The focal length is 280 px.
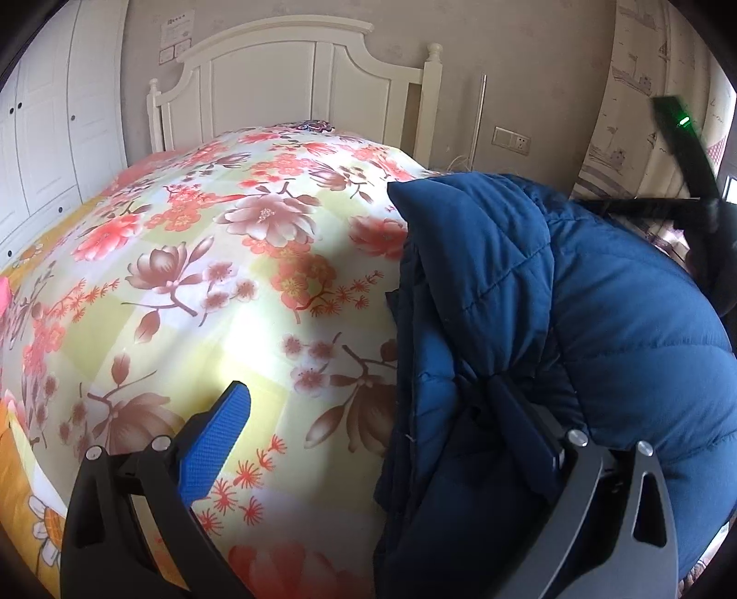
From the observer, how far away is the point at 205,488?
0.06 metres

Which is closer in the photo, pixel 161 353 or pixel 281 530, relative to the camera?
pixel 281 530

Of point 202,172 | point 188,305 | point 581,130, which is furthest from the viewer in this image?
point 581,130

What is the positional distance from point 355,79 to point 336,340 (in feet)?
3.86

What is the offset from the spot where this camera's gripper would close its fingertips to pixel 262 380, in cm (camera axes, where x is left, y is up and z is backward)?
(5.5, -0.5, -0.9)

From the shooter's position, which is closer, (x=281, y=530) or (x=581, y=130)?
(x=281, y=530)

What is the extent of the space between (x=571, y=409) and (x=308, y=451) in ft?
0.39

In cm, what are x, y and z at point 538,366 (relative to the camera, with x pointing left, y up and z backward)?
(-7.1, -2.5, -10.0)

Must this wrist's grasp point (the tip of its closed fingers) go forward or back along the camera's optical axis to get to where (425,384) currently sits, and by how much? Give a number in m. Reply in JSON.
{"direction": "back", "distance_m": 0.025}

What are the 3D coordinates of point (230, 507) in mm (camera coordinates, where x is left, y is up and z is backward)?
(60, -89, -90)

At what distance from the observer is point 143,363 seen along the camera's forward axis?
118 mm

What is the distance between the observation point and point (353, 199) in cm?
30.0

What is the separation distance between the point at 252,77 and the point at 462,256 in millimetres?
1398

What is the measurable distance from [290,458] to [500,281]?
0.12 meters

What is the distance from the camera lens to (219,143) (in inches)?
15.45

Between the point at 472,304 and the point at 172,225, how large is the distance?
23.0 cm

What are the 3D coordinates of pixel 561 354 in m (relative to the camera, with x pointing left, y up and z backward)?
(-0.080, -0.021, -0.096)

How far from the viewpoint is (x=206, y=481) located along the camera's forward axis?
0.07 metres

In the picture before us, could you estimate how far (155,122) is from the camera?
104.7 centimetres

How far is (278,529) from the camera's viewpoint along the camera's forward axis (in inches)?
3.54

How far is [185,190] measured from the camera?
0.23 metres

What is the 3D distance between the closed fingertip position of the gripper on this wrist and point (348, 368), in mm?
35

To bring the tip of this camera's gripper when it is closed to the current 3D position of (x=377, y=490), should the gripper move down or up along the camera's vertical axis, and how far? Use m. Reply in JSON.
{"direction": "down", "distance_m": 0.051}

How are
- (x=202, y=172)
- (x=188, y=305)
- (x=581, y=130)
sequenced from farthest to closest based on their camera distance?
(x=581, y=130) → (x=202, y=172) → (x=188, y=305)

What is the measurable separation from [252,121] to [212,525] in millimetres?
1439

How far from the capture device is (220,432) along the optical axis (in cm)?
8.2

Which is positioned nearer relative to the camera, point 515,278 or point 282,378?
point 515,278
